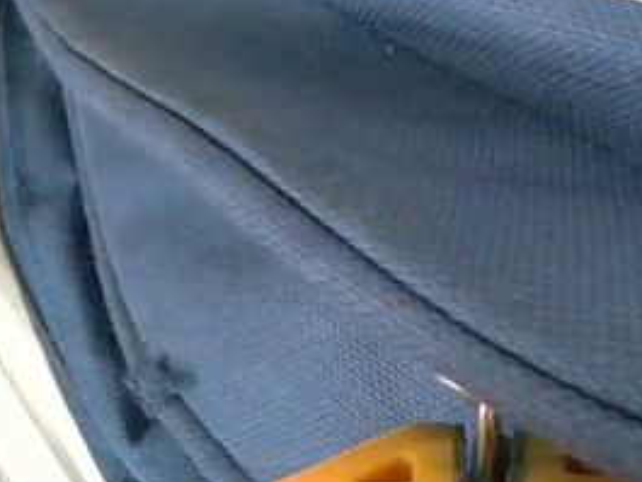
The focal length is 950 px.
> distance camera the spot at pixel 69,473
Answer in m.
0.336
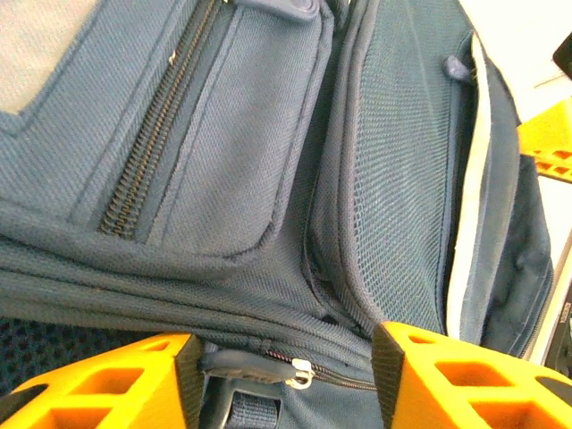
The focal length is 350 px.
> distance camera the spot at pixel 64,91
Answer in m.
0.075
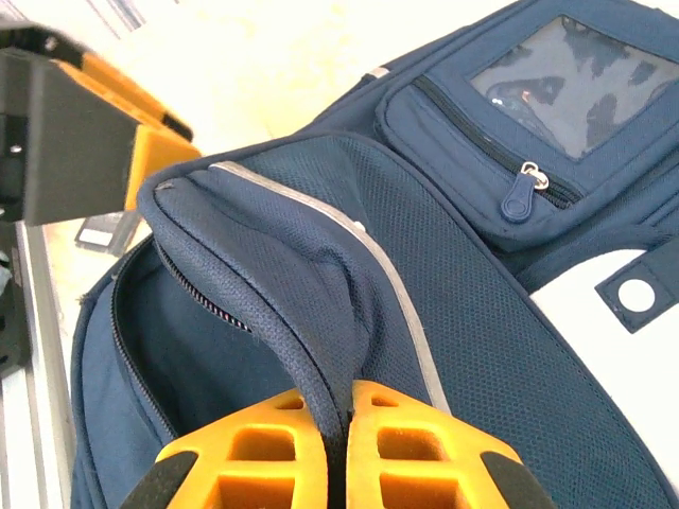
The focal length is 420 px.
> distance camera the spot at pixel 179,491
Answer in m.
0.054
